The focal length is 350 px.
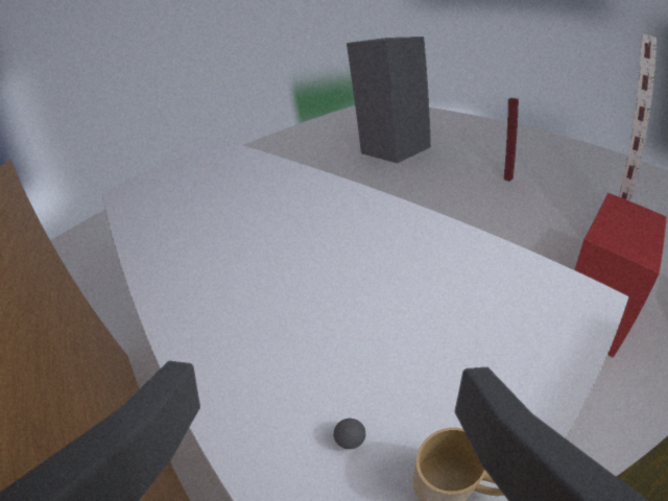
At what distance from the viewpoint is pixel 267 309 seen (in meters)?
0.611

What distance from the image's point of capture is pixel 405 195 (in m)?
2.803

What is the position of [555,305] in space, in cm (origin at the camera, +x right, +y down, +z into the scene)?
(37.7, 9.3, 50.4)

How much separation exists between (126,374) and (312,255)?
4.657ft

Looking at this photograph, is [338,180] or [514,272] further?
[338,180]

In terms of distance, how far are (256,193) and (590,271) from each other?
4.545ft

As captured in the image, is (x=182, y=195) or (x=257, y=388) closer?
(x=257, y=388)

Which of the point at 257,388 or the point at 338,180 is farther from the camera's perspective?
the point at 338,180

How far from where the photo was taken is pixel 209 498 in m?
1.078

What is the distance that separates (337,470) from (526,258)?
0.514 meters

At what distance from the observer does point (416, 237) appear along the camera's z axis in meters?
0.722

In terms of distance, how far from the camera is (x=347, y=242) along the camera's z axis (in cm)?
74.4

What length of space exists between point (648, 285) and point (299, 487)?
147.5 centimetres

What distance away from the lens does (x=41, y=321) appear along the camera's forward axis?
0.783 meters

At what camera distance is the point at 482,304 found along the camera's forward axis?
0.541 metres

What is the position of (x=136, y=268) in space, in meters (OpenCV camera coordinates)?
(-0.506, 0.047, 0.790)

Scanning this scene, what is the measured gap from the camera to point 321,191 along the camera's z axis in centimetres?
96.6
